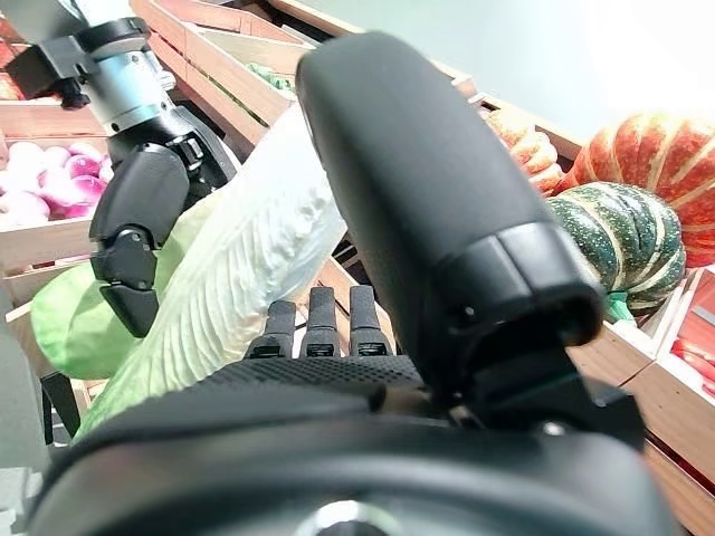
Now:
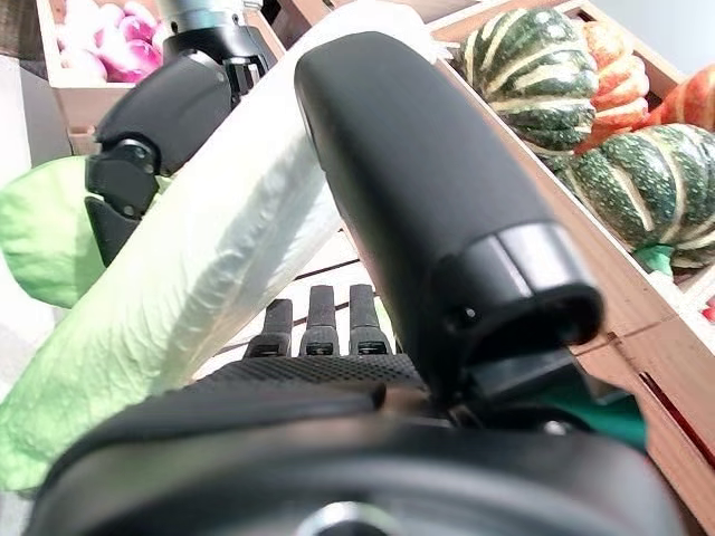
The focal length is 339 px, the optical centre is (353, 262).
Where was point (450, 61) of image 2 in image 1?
hidden
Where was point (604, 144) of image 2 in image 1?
hidden
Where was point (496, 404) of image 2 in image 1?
on the gripper
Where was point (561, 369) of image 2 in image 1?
on the gripper
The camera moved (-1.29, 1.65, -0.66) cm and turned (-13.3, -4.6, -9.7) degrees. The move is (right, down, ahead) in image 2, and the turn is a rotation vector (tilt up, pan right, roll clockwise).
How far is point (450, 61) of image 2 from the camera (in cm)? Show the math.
Same point in image 1: hidden, so can't triangulate
Depth by eye ≈ 44.8 cm
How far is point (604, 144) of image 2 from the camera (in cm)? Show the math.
Same point in image 1: hidden, so can't triangulate
Depth by eye ≈ 35.0 cm
